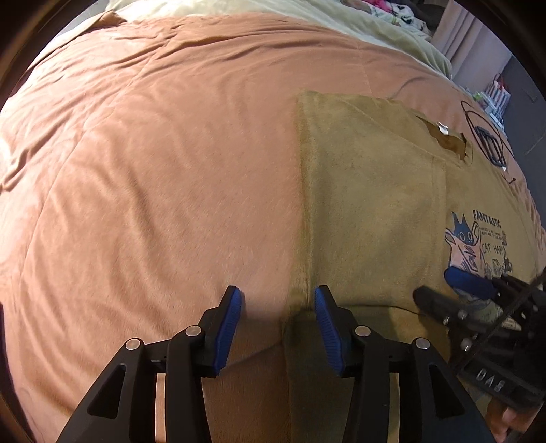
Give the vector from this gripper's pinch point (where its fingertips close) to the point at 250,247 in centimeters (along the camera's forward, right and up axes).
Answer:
(0.1, -1.4, 2.8)

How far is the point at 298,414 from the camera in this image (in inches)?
3.53

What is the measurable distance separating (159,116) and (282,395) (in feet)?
0.87

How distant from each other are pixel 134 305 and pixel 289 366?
10.1 centimetres

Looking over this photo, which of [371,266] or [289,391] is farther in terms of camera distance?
[371,266]

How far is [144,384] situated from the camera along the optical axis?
0.163ft

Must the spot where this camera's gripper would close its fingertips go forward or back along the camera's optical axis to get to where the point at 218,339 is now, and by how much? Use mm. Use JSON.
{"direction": "back", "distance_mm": 58}

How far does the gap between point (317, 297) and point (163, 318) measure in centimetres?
8.9

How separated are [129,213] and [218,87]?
18.4cm

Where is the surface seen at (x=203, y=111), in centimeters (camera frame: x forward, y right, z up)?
(18.2, -7.2, 12.9)

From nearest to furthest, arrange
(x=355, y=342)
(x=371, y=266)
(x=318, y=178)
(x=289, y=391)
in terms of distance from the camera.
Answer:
(x=355, y=342)
(x=289, y=391)
(x=371, y=266)
(x=318, y=178)

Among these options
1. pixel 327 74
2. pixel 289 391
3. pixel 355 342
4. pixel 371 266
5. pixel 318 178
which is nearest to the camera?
pixel 355 342

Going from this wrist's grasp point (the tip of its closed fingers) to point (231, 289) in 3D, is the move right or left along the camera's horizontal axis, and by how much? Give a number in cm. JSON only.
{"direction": "left", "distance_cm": 2.2}

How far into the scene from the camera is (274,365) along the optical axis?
0.10 meters

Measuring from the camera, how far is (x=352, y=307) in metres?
0.12

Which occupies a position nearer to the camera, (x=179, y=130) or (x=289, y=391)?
(x=289, y=391)

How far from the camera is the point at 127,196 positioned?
0.13 metres

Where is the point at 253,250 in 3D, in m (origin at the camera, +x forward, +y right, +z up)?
(0.130, -0.013, -0.009)

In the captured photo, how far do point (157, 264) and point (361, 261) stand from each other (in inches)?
5.19

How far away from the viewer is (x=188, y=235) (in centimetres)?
12.9

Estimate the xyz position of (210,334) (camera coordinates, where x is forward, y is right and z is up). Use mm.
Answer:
(74, -25, -39)

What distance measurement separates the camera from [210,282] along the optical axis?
0.12 metres

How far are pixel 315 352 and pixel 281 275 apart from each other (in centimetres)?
5.2

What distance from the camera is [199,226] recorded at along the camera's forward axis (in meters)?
0.13

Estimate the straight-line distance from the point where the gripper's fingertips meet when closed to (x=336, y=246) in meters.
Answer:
0.05

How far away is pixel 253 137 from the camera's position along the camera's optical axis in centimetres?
17.2

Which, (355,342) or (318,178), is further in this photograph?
(318,178)
